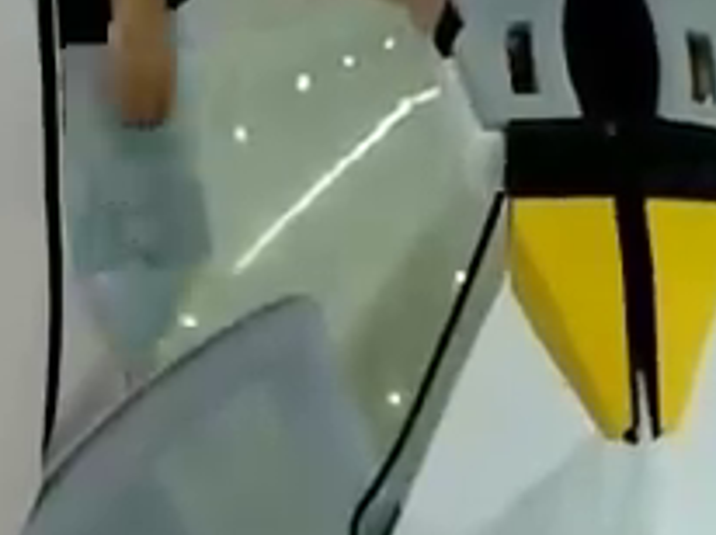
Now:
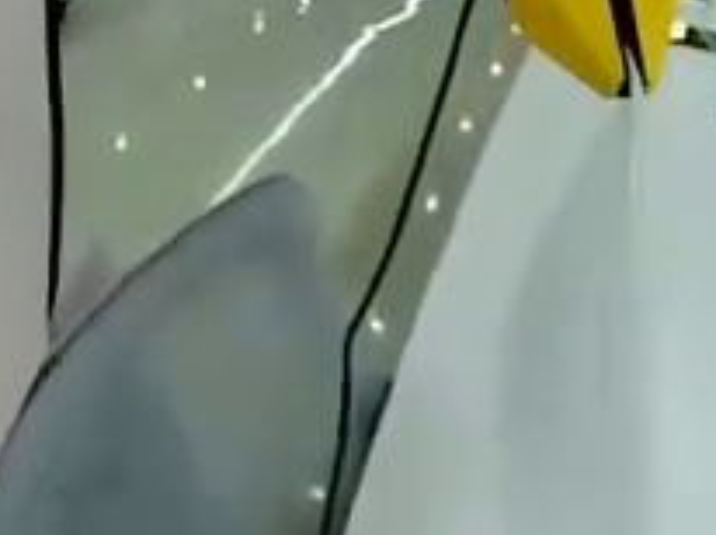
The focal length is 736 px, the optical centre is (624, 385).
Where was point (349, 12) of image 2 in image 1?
[390, 79]
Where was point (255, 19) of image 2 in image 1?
[300, 76]
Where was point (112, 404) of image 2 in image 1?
[107, 532]
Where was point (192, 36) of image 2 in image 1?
[234, 89]
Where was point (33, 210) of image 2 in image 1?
[26, 339]
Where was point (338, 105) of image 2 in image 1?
[373, 176]
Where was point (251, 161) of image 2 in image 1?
[282, 224]
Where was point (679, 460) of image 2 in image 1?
out of view
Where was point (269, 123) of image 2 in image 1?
[303, 187]
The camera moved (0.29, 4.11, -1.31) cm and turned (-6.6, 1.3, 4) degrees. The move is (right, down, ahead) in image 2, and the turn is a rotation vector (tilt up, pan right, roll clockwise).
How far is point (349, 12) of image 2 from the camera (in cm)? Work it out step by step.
Same point in image 1: (390, 79)
Lens distortion: too large to triangulate
Depth by eye: about 301.4 cm
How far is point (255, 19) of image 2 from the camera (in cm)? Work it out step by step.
Same point in image 1: (300, 76)
Lens distortion: too large to triangulate
Depth by eye: about 275.0 cm
